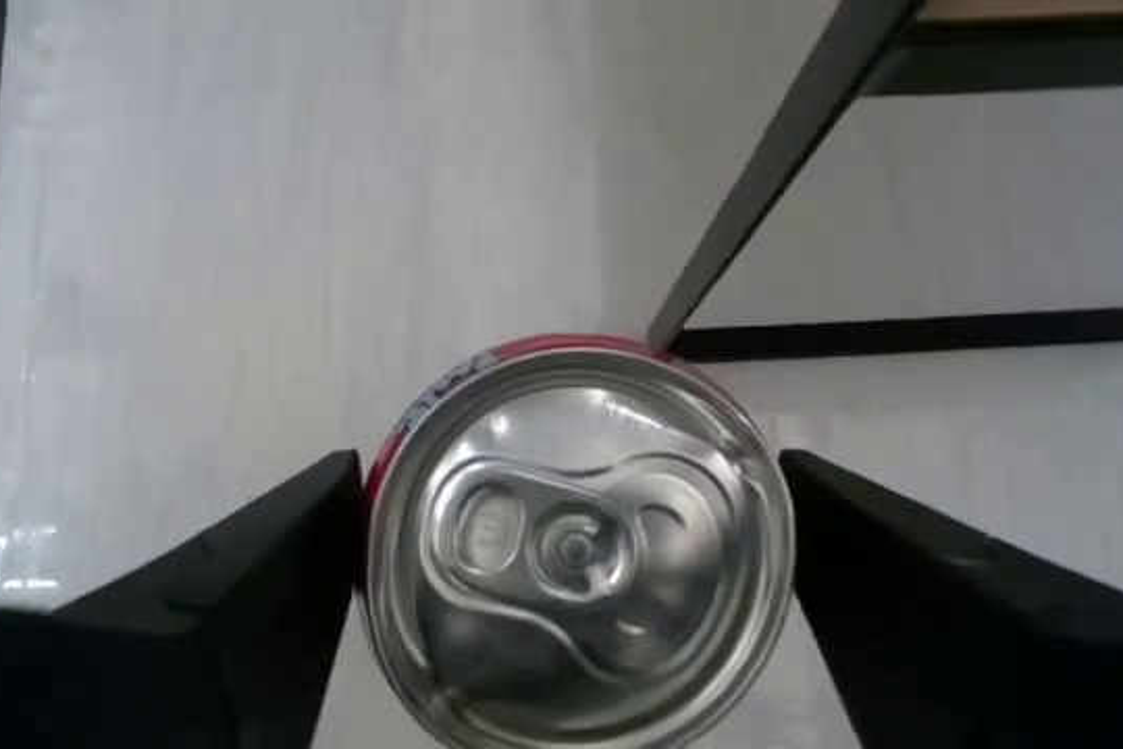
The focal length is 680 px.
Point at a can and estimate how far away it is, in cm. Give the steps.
Position in the image: (581, 537)
Opposite edges: (369, 541), (793, 541)
Size in pixels = 793 - 369 = 424 px
Real size ~ 5.4 cm
Depth = focal length * real size / size in pixels = 680 * 5.4 / 424 = 8.7 cm
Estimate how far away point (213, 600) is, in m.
0.060
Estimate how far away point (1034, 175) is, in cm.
21.8
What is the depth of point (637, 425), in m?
0.088
